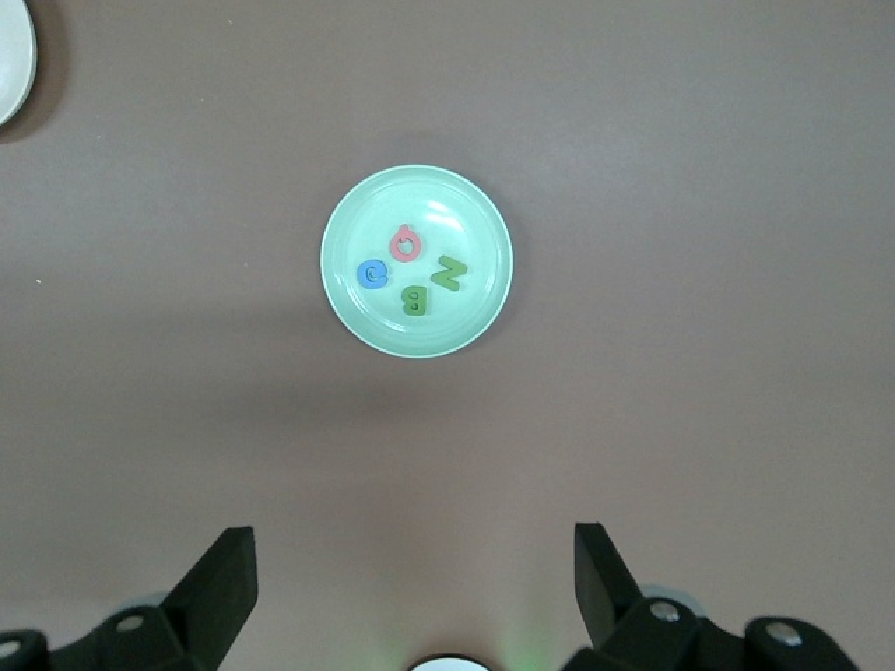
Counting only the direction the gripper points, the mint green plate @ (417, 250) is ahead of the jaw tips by 43cm.
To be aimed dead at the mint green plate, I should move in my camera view up.
